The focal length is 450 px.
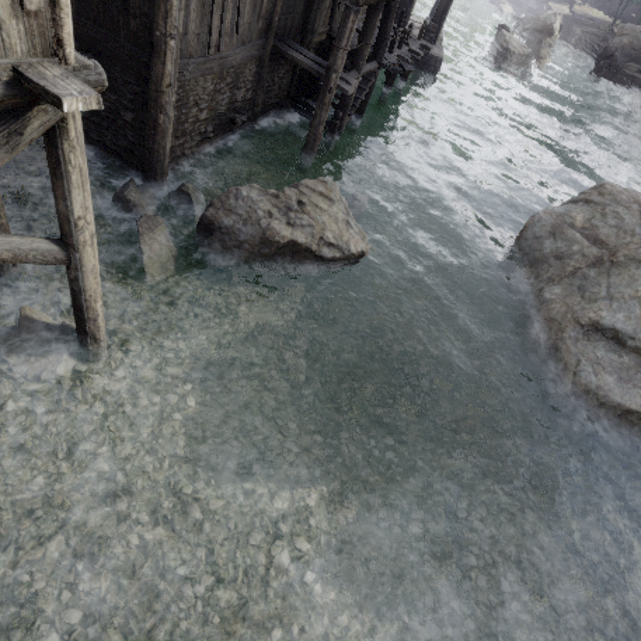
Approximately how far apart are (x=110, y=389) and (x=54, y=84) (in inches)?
183

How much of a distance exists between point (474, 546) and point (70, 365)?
298 inches

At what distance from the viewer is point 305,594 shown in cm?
621

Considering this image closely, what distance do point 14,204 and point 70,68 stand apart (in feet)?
18.5

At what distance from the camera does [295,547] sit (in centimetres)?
663

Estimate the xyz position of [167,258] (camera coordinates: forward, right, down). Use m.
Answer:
(9.61, -3.30, -1.29)

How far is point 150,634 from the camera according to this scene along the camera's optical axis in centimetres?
525

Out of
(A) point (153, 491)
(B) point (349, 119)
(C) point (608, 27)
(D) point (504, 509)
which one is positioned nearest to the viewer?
(A) point (153, 491)

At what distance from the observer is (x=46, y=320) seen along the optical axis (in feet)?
24.2

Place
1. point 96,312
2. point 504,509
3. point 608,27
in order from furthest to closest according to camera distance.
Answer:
point 608,27 → point 504,509 → point 96,312

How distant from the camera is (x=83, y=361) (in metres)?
7.51

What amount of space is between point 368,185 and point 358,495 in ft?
37.3

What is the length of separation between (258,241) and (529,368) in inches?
299

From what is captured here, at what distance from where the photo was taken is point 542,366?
37.6 ft

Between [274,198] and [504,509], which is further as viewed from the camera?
[274,198]

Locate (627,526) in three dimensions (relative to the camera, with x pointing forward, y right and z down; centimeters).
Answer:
(899, 615, 417)

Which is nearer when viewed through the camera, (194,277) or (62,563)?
(62,563)

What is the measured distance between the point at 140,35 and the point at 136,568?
32.0ft

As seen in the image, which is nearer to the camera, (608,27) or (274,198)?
(274,198)

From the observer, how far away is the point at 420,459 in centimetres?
858

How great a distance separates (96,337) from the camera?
7.25 metres

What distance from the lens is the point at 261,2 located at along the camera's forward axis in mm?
12212

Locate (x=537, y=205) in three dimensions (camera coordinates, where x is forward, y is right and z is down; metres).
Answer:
(19.92, 9.16, -4.78)
